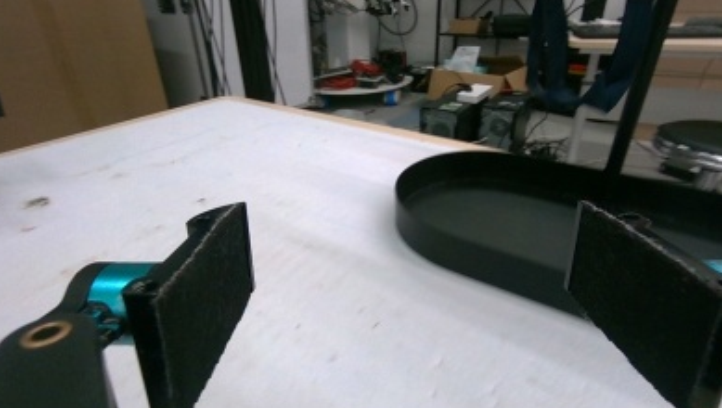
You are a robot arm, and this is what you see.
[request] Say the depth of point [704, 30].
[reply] It's roughly 120.4 centimetres from the lens.
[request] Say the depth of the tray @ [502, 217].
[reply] It's roughly 32.5 centimetres from the lens.
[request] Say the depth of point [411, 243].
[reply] It's roughly 28.8 centimetres from the lens.
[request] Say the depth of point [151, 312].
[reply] It's roughly 6.2 centimetres from the lens.
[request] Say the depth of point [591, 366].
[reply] It's roughly 20.0 centimetres from the lens.
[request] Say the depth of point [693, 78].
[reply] It's roughly 145.0 centimetres from the lens.
